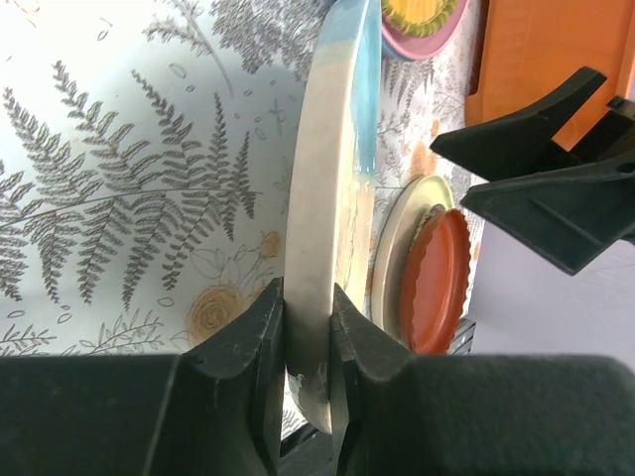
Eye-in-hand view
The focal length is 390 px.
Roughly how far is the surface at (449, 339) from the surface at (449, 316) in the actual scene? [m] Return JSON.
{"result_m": 0.030}
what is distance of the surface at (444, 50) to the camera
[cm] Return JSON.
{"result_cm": 42.3}
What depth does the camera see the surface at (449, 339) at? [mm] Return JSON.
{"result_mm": 469}
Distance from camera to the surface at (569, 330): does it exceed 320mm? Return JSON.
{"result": true}
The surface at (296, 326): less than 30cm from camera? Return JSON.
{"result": true}
